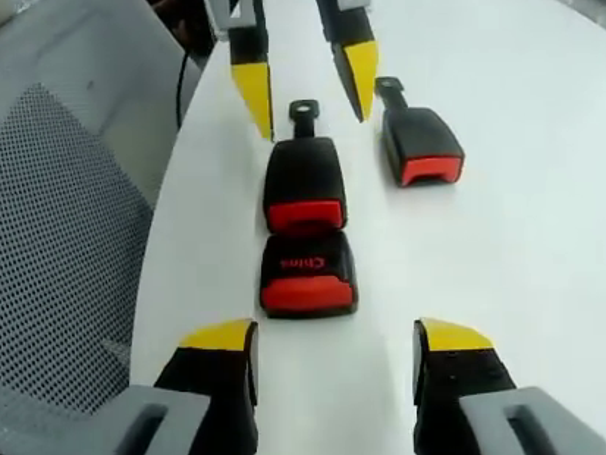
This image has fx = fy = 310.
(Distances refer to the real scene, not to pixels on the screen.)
[INFO] est. distance the spot at (214,75) to the spot at (476,348): 38.9 centimeters
[INFO] the spot at (426,74) distance from lens: 30.9 centimeters
[INFO] distance camera to the spot at (214,75): 34.8 centimeters
[INFO] sensor-to-spot at (364,394) distance: 14.5 centimeters
[INFO] the spot at (330,370) distance from viewpoint: 15.5 centimeters
[INFO] the spot at (369,150) camera distance: 24.9 centimeters
[INFO] the spot at (402,399) camera depth: 14.0 centimeters
[INFO] the spot at (476,348) depth value: 8.4 centimeters
